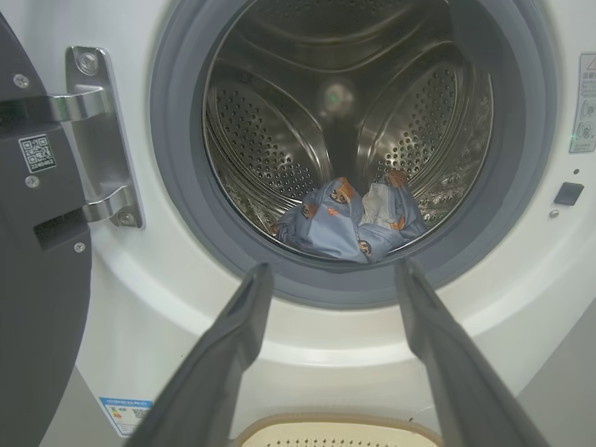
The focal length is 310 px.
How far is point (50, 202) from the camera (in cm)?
17.9
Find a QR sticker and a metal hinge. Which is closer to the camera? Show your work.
QR sticker: at (37, 152), depth ≈ 16.6 cm
Metal hinge: at (101, 134), depth ≈ 20.4 cm
Comparison: 16.6 < 20.4
Answer: QR sticker
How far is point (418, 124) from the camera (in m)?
0.54
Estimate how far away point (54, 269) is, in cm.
19.2
